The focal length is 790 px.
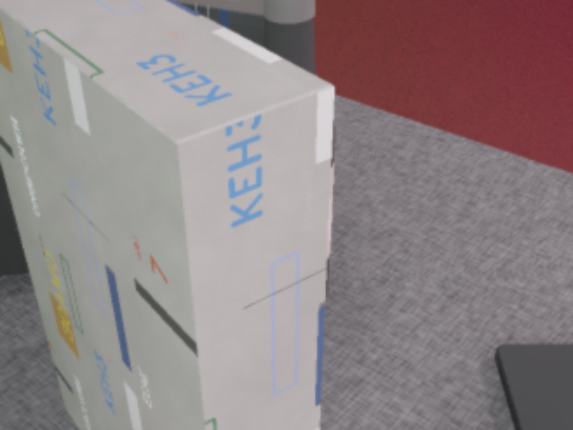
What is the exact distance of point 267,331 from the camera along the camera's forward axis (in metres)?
0.28

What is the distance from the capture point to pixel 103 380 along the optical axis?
38.2cm

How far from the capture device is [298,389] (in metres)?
0.31

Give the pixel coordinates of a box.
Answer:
(169, 256)

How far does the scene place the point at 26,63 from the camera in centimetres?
29.6

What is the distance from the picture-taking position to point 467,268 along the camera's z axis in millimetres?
621

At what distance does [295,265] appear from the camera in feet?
0.88

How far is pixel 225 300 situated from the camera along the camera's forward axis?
0.836ft

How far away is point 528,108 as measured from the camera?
8.084 feet
